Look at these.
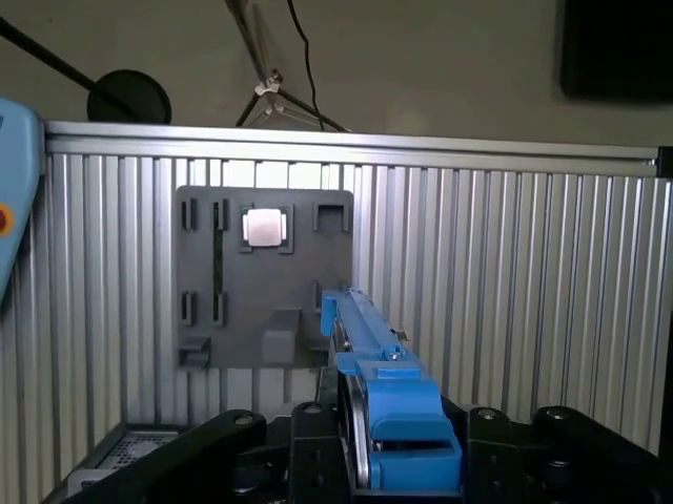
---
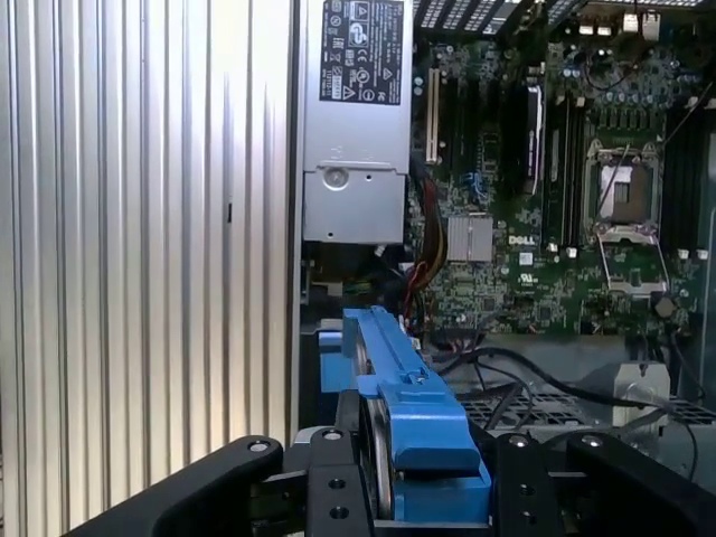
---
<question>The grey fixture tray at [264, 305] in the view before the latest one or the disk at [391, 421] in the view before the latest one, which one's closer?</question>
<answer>Comparing how far the disk at [391, 421] in the view before the latest one and the grey fixture tray at [264, 305] in the view before the latest one are from the camera, the nearer is the disk.</answer>
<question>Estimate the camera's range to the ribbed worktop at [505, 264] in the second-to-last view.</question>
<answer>From where the picture was taken, the ribbed worktop at [505, 264] in the second-to-last view is about 52.0 centimeters away.</answer>
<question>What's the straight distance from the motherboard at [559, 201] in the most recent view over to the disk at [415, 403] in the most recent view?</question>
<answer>The distance separating the motherboard at [559, 201] in the most recent view and the disk at [415, 403] in the most recent view is roughly 38.5 centimeters.</answer>
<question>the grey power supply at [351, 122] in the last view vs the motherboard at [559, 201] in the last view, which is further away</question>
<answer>Comparing the motherboard at [559, 201] in the last view and the grey power supply at [351, 122] in the last view, the more distant object is the motherboard.</answer>
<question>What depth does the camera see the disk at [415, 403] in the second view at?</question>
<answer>The z-distance from the camera to the disk at [415, 403] in the second view is 11.6 centimeters.</answer>
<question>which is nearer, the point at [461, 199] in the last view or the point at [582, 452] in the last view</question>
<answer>Measured from the camera, the closer of the point at [461, 199] in the last view and the point at [582, 452] in the last view is the point at [582, 452] in the last view.</answer>
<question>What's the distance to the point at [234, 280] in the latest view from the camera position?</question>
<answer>The point at [234, 280] in the latest view is at a depth of 45.2 centimeters.</answer>
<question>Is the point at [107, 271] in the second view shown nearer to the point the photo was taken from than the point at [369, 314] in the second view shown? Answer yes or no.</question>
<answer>no</answer>
